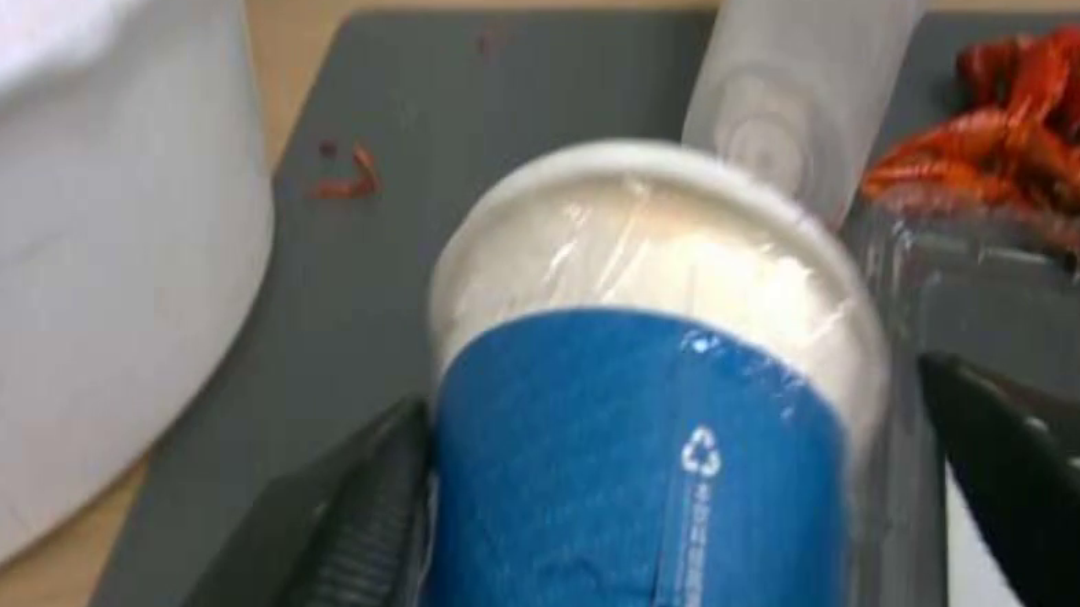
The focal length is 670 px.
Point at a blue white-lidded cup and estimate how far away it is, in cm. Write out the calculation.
Location: (658, 344)
Endpoints: (439, 480), (847, 522)
Apparent span = sqrt((847 - 439)^2 + (522 - 480)^2) = 410 px
True span: about 6.7 cm
Distance from the camera = focal length * true span / apparent span = 670 * 6.7 / 410 = 10.9 cm
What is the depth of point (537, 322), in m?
0.105
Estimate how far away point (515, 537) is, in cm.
9.5
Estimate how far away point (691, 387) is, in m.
0.100
